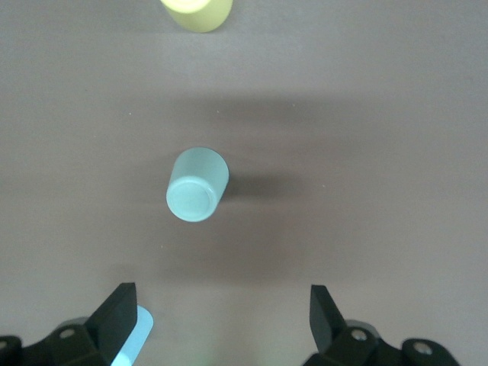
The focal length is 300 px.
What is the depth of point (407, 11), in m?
0.323
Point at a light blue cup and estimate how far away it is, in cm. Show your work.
Position in the image: (199, 179)
Edges: (171, 174), (221, 195)
Size in pixels = sqrt((221 - 171)^2 + (195 - 174)^2) = 54 px
Real size ≈ 6.2 cm
Distance = focal length * real size / size in pixels = 300 * 6.2 / 54 = 34.4 cm
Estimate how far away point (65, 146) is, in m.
0.386
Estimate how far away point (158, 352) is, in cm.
54.0
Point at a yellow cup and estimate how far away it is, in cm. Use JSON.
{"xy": [199, 15], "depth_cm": 27.1}
